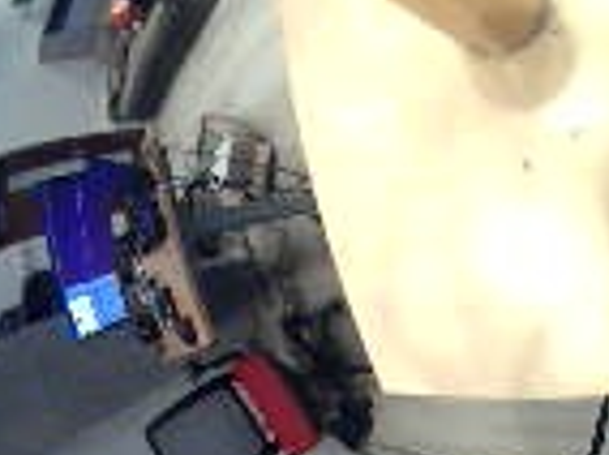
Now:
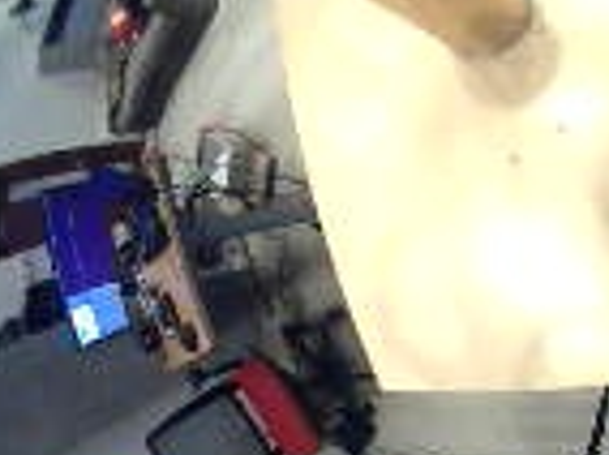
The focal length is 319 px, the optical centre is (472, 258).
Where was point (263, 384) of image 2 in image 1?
[262, 377]
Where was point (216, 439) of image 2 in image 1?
[214, 432]
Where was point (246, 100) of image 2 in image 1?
[247, 92]
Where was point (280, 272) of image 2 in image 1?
[280, 264]
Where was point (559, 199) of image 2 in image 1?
[568, 204]
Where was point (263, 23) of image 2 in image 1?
[265, 15]
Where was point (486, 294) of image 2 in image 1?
[490, 297]
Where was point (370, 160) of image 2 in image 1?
[374, 159]
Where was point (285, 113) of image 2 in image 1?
[286, 105]
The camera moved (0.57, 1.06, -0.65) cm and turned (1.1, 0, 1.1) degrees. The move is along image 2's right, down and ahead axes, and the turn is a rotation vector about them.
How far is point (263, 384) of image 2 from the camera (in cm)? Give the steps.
In image 1: (262, 377)
Lens distortion: too large to triangulate
Estimated depth ≈ 110.0 cm
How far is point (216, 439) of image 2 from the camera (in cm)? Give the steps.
In image 1: (214, 432)
Lens distortion: too large to triangulate
Estimated depth ≈ 110.9 cm
